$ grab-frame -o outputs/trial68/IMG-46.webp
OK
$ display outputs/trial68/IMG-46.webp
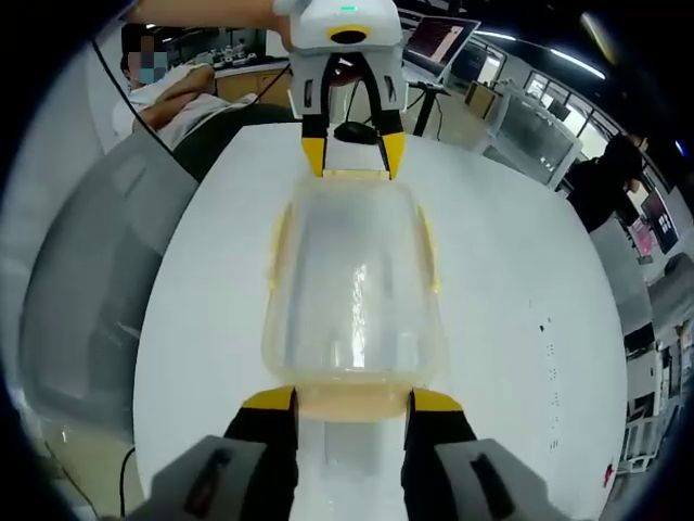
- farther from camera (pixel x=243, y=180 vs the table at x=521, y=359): Pixel x=243, y=180.
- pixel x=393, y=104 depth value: 15.3 cm.
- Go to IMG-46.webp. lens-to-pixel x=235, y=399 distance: 18.8 cm.
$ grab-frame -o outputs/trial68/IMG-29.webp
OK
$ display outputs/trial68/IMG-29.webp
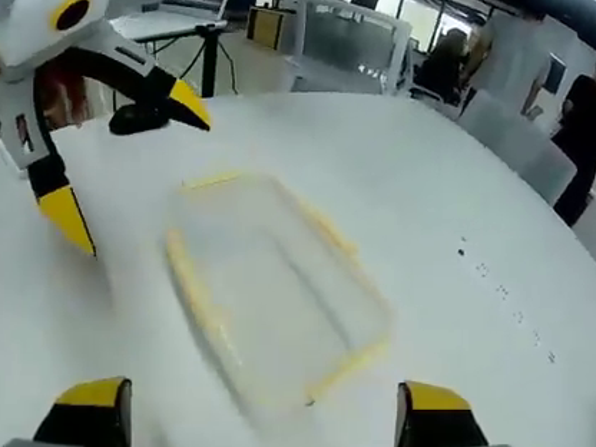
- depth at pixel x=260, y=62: 318.3 cm.
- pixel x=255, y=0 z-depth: 393.4 cm.
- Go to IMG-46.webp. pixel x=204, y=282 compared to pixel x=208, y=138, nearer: Pixel x=204, y=282.
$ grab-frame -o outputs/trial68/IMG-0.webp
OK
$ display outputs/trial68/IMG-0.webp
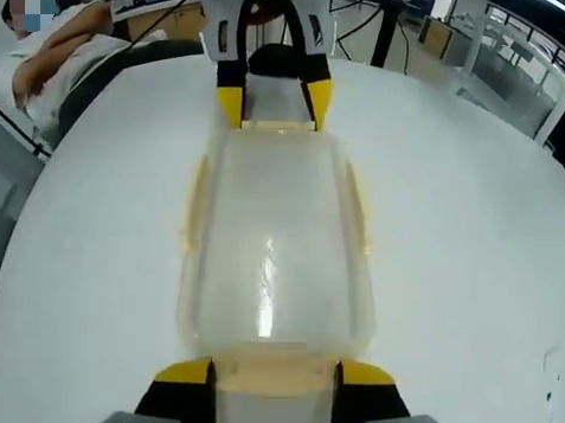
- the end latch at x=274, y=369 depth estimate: 10.0 cm.
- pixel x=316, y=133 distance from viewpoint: 20.9 cm.
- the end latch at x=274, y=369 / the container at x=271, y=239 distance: 7.3 cm.
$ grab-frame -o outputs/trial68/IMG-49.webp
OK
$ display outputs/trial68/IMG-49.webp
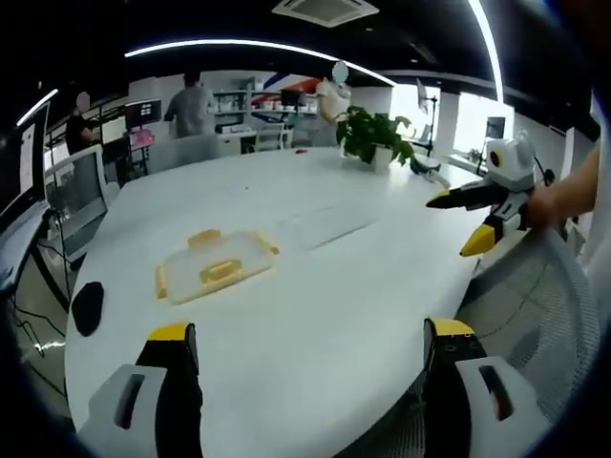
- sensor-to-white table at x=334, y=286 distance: 27.2 cm.
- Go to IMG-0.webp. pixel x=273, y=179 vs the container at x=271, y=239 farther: Pixel x=273, y=179.
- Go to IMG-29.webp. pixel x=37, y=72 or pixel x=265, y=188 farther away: Pixel x=265, y=188.
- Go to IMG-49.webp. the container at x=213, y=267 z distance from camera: 23.9 cm.
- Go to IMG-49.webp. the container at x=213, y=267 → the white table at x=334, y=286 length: 16.6 cm.
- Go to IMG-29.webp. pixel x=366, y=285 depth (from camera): 28.4 cm.
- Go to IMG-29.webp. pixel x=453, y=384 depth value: 22.0 cm.
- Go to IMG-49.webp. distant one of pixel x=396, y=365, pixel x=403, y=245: Pixel x=403, y=245.
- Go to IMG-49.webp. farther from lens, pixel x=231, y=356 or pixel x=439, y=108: Pixel x=439, y=108.
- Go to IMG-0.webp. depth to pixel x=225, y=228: 14.8 cm.
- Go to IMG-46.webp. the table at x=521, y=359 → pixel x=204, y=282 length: 43.1 cm.
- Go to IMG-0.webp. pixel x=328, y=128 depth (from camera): 23.1 cm.
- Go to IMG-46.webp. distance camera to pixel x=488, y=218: 35.5 cm.
